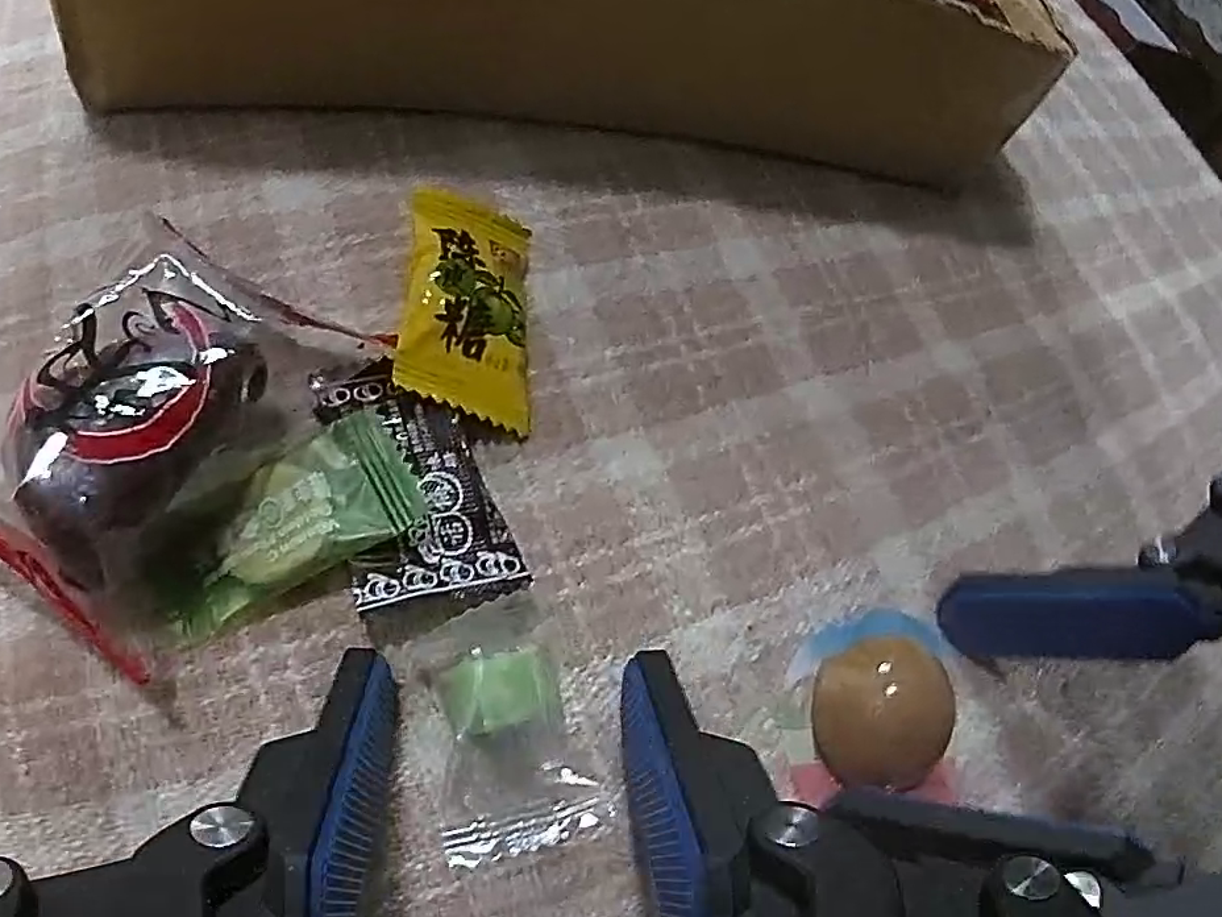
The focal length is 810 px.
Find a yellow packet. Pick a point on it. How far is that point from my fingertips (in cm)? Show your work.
Where the fingertips would meet: pixel (505, 677), depth ≈ 13.1 cm
Yellow packet: pixel (468, 323), depth ≈ 14.5 cm
Ahead = object depth - fingertip depth = 14.5 - 13.1 = 1.4 cm
Right of the fingertips ≈ -0.7 cm
Down from the fingertips ≈ -6.0 cm
Total distance = √(ahead² + right² + down²) = √(1.4² + (-0.7)² + (-6.0)²) = 6.2 cm
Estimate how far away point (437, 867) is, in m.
0.11
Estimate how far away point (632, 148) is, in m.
0.19
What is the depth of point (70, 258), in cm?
14.6
